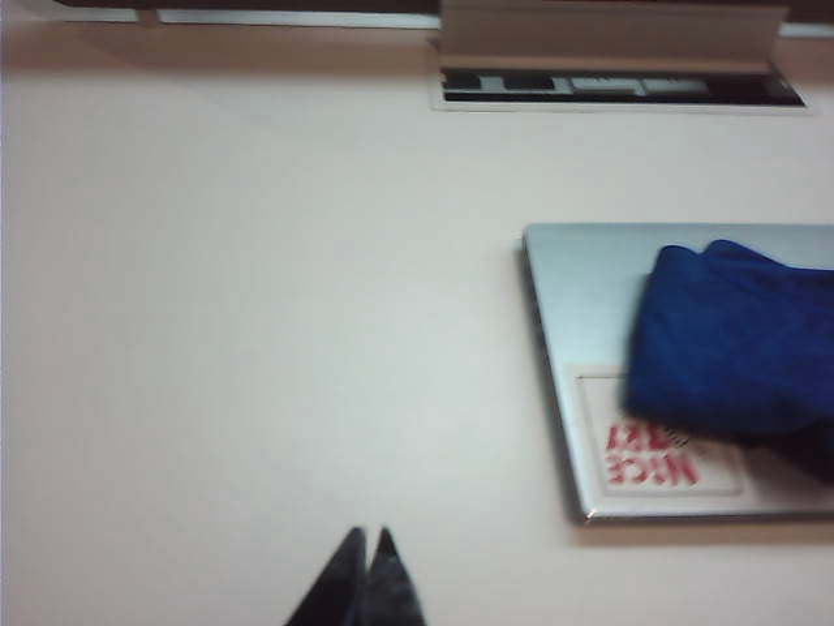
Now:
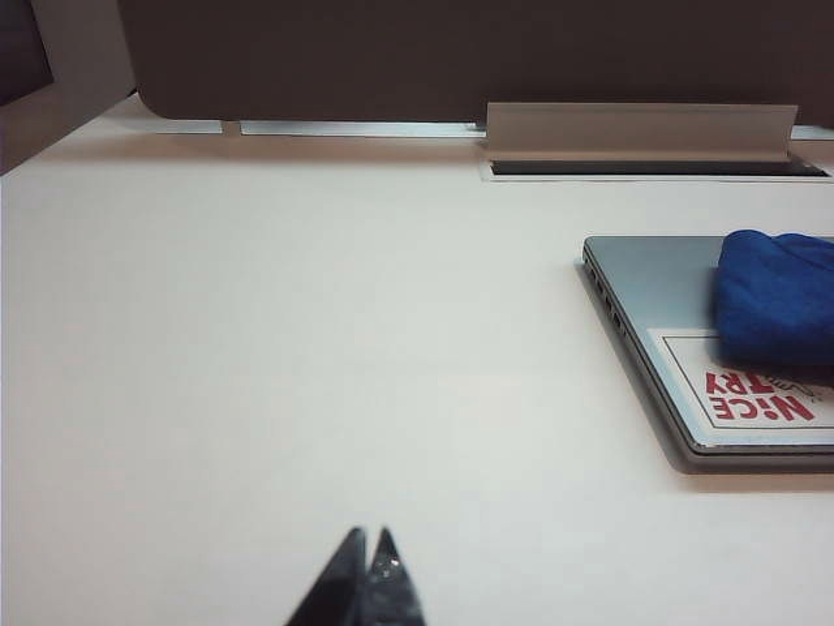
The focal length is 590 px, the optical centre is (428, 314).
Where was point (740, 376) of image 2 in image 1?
[642, 428]
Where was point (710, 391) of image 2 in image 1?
[609, 449]
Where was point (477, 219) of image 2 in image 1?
[421, 177]
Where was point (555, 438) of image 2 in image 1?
[467, 490]
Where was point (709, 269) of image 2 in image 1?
[642, 278]
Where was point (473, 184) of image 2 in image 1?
[423, 114]
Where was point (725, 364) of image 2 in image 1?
[630, 413]
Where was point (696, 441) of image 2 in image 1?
[586, 509]
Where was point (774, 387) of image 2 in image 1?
[670, 443]
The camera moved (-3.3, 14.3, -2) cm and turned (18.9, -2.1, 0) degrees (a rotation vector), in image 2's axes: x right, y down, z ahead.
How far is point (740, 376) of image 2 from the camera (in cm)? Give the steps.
Match in image 1: (642, 428)
Lens distortion: small
Without the rotation = (642, 428) rotated by (-18.9, 2.1, 0) degrees = (697, 656)
Disparity in y = 656 - 376 = 280 px
Pixels from centre = 656 - 314 = 342 px
Depth = (focal length * move down - pixels from centre * move ahead) / disparity = (590 * 14.3 - 342 * (-2)) / 280 = (8437 - (-684)) / 280 = 9121 / 280 = 32.6 cm
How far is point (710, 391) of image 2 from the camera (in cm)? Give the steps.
Match in image 1: (609, 449)
Lens distortion: small
Without the rotation = (609, 449) rotated by (-18.9, 2.1, 0) degrees = (662, 683)
Disparity in y = 683 - 391 = 292 px
Pixels from centre = 683 - 314 = 369 px
Depth = (focal length * move down - pixels from centre * move ahead) / disparity = (590 * 14.3 - 369 * (-2)) / 292 = (8437 - (-738)) / 292 = 9175 / 292 = 31.4 cm
